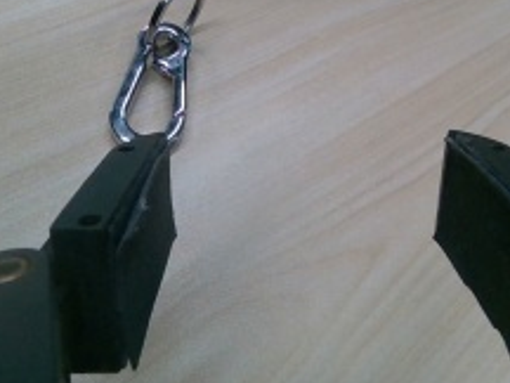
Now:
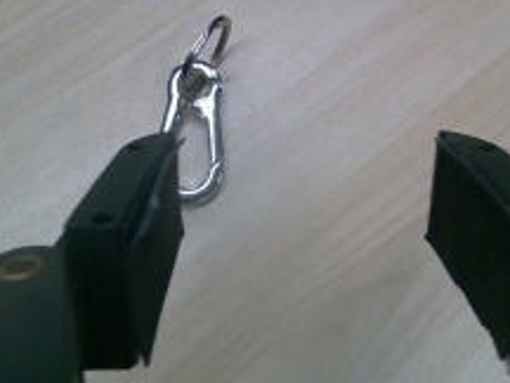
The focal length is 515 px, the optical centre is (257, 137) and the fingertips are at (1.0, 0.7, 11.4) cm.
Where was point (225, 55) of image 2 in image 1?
[196, 29]
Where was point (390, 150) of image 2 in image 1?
[356, 130]
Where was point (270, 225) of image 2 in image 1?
[232, 186]
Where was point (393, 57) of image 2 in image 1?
[357, 53]
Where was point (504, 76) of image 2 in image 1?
[461, 82]
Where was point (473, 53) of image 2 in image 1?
[431, 60]
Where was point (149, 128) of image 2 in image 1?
[112, 84]
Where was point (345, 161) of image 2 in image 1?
[312, 135]
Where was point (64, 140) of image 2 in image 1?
[20, 82]
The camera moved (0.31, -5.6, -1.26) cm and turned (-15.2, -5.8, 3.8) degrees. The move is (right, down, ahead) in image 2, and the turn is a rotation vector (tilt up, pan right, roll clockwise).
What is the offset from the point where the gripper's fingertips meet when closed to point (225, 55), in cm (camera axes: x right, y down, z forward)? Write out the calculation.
Match in image 1: (196, 29)
Lens distortion: small
Corrected for the turn = (196, 29) rotated by (15.2, 5.8, -3.8) degrees = (233, -121)
Disparity in y = -121 - 55 = -176 px
Pixels from centre = -121 - 137 = -258 px
Depth = (focal length * move down - pixels from centre * move ahead) / disparity = (515 * (-5.6) - (-258) * (-1.26)) / (-176) = (-2884 - 325.08) / (-176) = -3209.08 / (-176) = 18.2 cm
Right of the camera = (x - centre x) * depth / focal length = (225 - 257) * 18.2 / 515 = -1.1 cm
Down from the camera = (y - centre y) * depth / focal length = (55 - 137) * 18.2 / 515 = -2.9 cm
From the fingertips = (right, down, depth) - fingertips = (-1.1, -2.9, 18.2) - (1.0, 0.7, 11.4) = (-2.1, -3.6, 6.8) cm
Between the fingers? no
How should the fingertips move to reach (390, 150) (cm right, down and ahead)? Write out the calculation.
Match in image 1: (356, 130)
Lens distortion: small
Corrected for the turn = (356, 130) rotated by (15.2, 5.8, -3.8) degrees = (412, -22)
Disparity in y = -22 - 150 = -172 px
Pixels from centre = -22 - 137 = -159 px
Depth = (focal length * move down - pixels from centre * move ahead) / disparity = (515 * (-5.6) - (-159) * (-1.26)) / (-172) = (-2884 - 200.34) / (-172) = -3084.34 / (-172) = 17.9 cm
Right of the camera = (x - centre x) * depth / focal length = (390 - 257) * 17.9 / 515 = 4.6 cm
Down from the camera = (y - centre y) * depth / focal length = (150 - 137) * 17.9 / 515 = 0.5 cm
From the fingertips = (right, down, depth) - fingertips = (4.6, 0.5, 17.9) - (1.0, 0.7, 11.4) = (3.6, -0.2, 6.5) cm
Between the fingers? no
